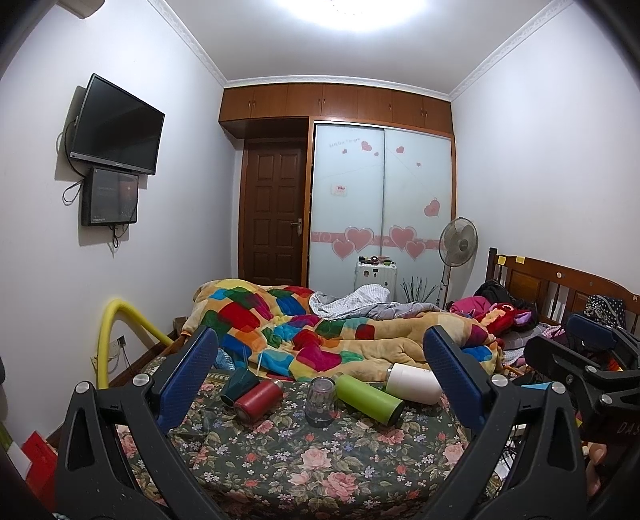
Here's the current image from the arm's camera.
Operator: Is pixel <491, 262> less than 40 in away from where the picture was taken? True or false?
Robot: false
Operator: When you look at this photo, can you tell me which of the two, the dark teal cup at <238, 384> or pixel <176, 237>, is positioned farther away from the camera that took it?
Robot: Pixel <176, 237>.
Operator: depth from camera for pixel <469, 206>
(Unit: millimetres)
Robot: The camera is 2039 mm from pixel <469, 206>.
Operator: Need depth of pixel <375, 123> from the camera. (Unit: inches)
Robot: 86.9 in, roughly.
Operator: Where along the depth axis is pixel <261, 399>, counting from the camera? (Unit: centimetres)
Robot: Depth: 45.0 cm.
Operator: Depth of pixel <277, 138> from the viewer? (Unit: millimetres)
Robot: That's 2879 mm.
